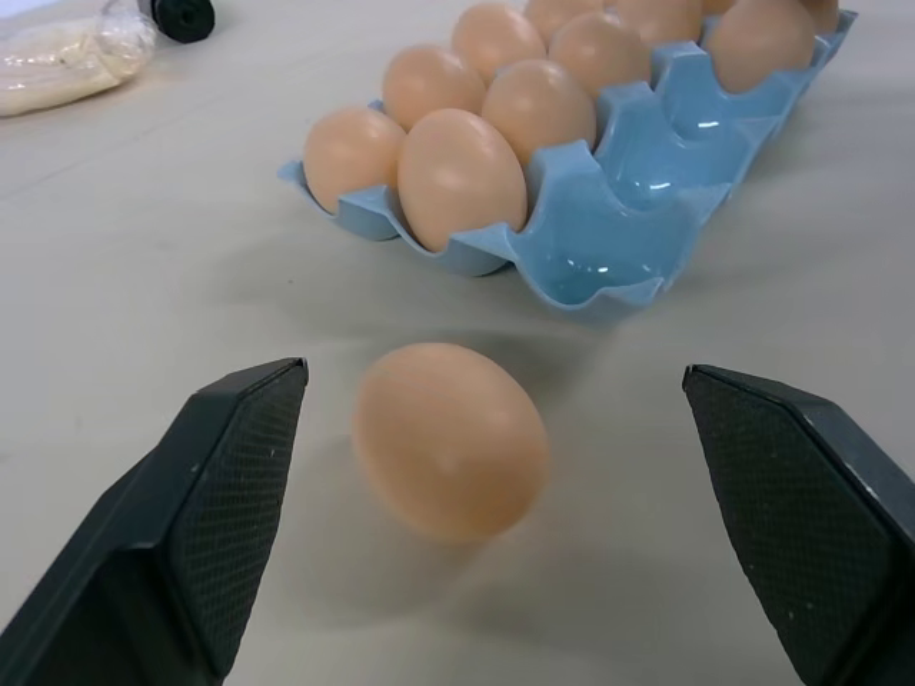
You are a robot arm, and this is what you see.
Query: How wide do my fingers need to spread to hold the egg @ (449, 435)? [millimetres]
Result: approx. 38mm
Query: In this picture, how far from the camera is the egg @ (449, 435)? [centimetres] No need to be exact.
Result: approx. 11cm
